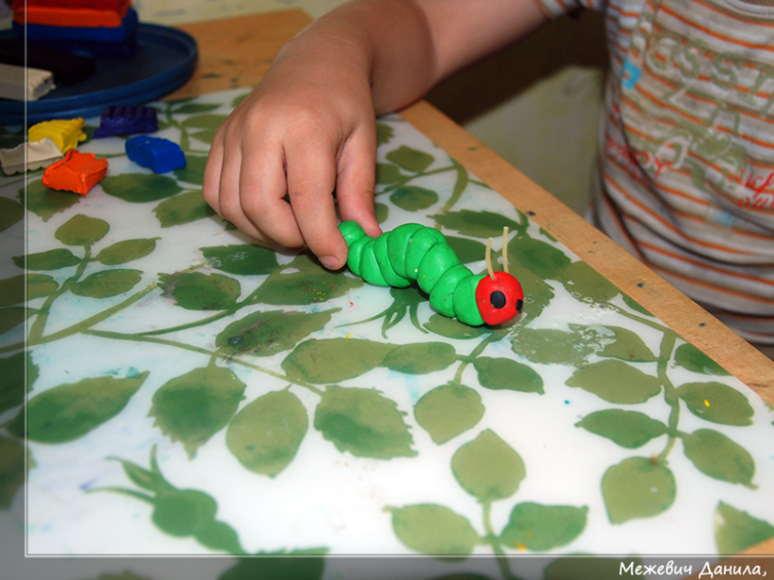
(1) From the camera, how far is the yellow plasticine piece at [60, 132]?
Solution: ~51.2 cm
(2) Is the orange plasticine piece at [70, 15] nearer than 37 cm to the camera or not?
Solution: Nope
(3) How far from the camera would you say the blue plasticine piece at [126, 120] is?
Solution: ~53.1 cm
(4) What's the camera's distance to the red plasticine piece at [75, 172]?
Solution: ~47.6 cm
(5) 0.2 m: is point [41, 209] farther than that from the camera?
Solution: Yep
